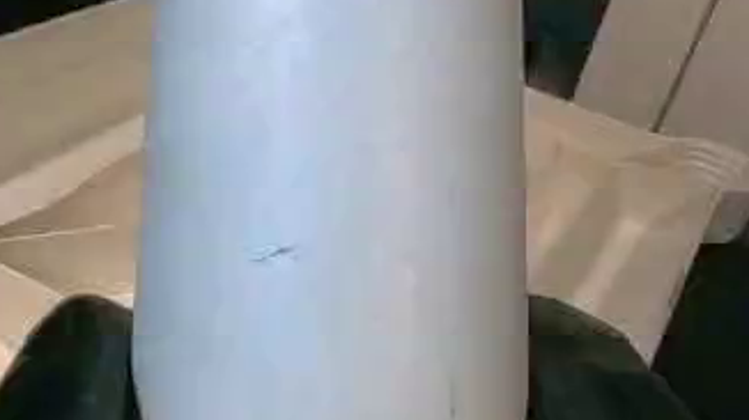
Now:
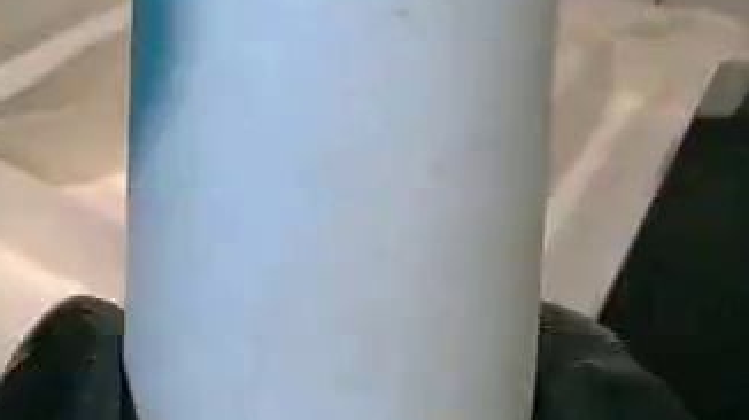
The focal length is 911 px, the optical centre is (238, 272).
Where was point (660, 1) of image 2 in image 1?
[658, 129]
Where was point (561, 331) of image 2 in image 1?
on the gripper
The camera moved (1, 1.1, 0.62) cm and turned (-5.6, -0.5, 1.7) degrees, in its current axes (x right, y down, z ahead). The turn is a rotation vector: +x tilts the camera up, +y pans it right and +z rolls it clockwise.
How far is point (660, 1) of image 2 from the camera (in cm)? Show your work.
In image 1: (658, 129)
Lens distortion: small
With the camera's turn undone = (658, 129) rotated by (5.6, 0.5, -1.7) degrees = (671, 22)
Disparity in y = 22 − 1 = 21 px
Pixels from centre = 22 − 272 = -250 px
Depth = (focal length × move down − pixels from centre × move ahead) ÷ disparity = (911 × 1.1 − (-250) × 0.62) ÷ 21 = (1002.1 − (-155)) ÷ 21 = 1157.1 ÷ 21 = 55.1 cm
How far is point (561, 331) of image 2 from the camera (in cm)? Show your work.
In image 1: it moves with the camera, so can't triangulate
Depth ≈ 9.3 cm
